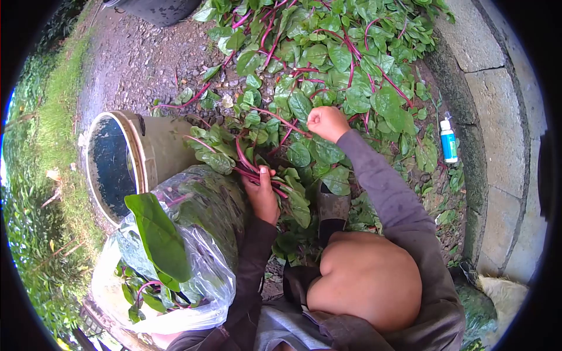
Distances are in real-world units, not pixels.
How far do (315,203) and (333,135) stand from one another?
0.875 ft

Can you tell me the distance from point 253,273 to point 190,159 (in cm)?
36.5

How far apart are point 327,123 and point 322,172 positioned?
185 mm

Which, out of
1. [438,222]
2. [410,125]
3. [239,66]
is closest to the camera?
[239,66]

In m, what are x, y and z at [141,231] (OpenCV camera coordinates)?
(-0.139, 0.056, 0.137)

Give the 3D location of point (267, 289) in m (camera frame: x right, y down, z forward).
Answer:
(-0.053, 0.533, 0.729)

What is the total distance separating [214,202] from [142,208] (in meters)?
0.114

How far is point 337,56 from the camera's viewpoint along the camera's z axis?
0.361 metres

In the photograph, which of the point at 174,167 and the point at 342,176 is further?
the point at 342,176

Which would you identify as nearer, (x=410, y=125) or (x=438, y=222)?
(x=410, y=125)

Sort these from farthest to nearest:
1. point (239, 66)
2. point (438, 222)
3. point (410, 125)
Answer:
point (438, 222), point (410, 125), point (239, 66)

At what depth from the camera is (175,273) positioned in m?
0.148

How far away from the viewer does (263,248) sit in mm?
366

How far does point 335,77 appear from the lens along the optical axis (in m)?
0.404

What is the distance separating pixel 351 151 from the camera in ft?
1.119

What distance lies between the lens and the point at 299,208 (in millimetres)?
436

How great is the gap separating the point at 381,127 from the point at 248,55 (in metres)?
0.424

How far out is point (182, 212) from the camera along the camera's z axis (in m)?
0.189

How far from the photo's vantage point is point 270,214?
1.186ft

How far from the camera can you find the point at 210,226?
211 mm

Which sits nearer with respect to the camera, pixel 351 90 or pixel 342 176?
pixel 351 90

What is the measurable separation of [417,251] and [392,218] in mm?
113

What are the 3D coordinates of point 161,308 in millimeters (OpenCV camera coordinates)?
(-220, 248, 213)
